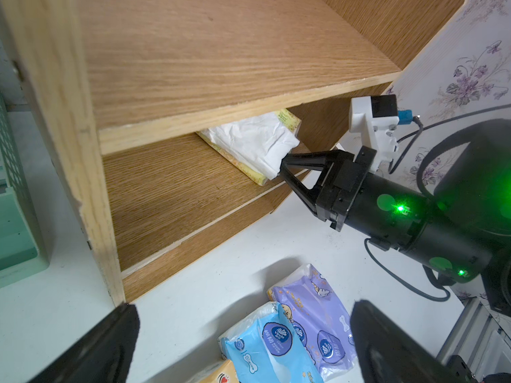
Prompt: To grab the purple pack at x=316, y=313, do I steer left or right?
1) right 2) left
Response: 1

Prompt: distance camera the light blue pack at x=271, y=359
1) 11.9 inches 2) 6.4 inches
Response: 1

Prompt: In which direction and by how much should the end effector translate sideways to align with the light blue pack at x=271, y=359?
1) 1.3 inches to the left 2) 1.3 inches to the right
Response: 2

Prompt: Tell me the along-axis distance from the gripper's tips to the purple pack at x=316, y=313.
1) 6.6 inches 2) 11.5 inches
Response: 1

